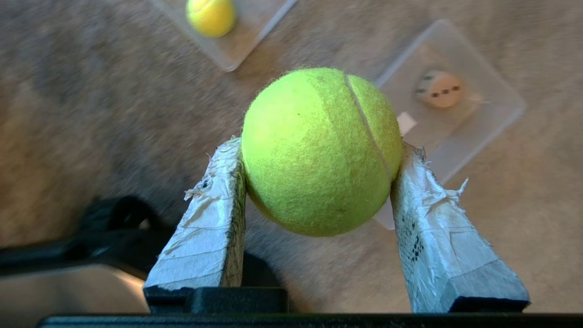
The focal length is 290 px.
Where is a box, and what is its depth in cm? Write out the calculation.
Pixel: (496, 118)
Endpoints: (403, 53), (485, 145)
Size in the image = √((485 − 403)² + (145 − 53)²) = 123 px
Actual size ≈ 18.4 cm
Distance from the camera = focal length × actual size ÷ size in the image = 290 × 18.4 ÷ 123 = 43.4 cm
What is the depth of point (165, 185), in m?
0.537
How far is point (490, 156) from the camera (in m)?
0.498
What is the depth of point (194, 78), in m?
0.480
